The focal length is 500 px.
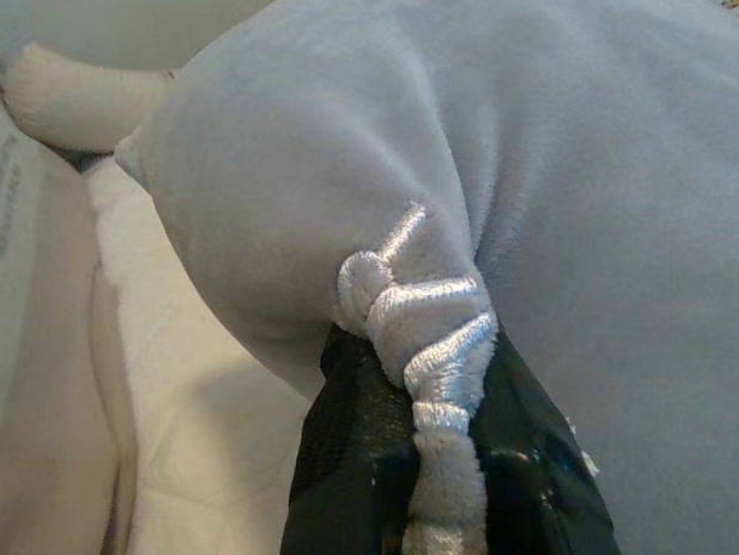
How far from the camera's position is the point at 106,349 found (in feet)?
1.63

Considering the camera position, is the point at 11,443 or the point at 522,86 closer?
the point at 522,86

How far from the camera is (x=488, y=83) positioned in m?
0.12

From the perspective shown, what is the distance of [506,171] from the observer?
0.11m

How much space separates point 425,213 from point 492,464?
0.124 ft

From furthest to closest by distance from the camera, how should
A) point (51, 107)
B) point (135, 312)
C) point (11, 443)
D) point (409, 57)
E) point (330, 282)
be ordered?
point (51, 107) > point (135, 312) > point (11, 443) > point (409, 57) > point (330, 282)

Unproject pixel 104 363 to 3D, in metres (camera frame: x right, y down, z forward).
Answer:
(-0.254, 0.083, 0.478)

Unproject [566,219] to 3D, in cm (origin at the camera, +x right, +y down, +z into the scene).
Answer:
(4.2, -1.2, 10.6)

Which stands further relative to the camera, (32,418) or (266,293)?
(32,418)

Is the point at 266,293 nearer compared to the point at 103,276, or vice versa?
the point at 266,293

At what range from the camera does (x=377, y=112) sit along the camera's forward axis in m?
0.10

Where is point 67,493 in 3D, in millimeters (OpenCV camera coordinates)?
(-199, 143, 327)

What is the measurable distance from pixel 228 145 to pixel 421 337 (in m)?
0.07

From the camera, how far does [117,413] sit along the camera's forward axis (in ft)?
1.39

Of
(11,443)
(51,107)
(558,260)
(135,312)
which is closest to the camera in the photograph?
(558,260)

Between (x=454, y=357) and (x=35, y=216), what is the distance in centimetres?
72.8

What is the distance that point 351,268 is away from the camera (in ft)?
0.25

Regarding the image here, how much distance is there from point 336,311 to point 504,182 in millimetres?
53

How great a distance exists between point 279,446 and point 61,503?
0.463ft

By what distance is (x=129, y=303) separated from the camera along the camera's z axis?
0.57 metres

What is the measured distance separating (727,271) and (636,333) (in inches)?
0.93

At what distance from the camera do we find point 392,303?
0.07 m

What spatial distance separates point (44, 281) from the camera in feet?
1.74
